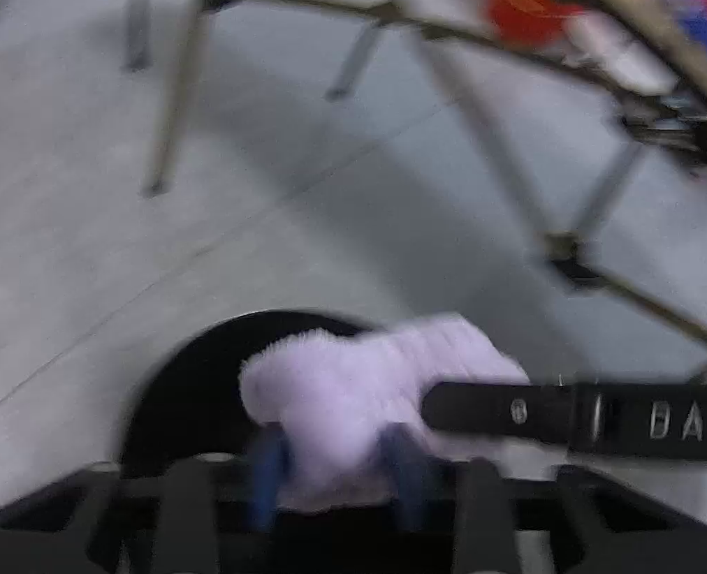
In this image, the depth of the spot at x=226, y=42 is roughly 35 inches.
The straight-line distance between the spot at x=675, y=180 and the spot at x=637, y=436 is 68 inches.
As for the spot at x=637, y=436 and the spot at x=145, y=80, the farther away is the spot at x=145, y=80.
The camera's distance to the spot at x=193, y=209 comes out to 26 inches.
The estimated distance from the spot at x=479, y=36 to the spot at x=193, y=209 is 18 inches.
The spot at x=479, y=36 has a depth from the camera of 13 inches.
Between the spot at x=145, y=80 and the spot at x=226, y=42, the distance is 8 inches.
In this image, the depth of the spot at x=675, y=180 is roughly 57 inches.
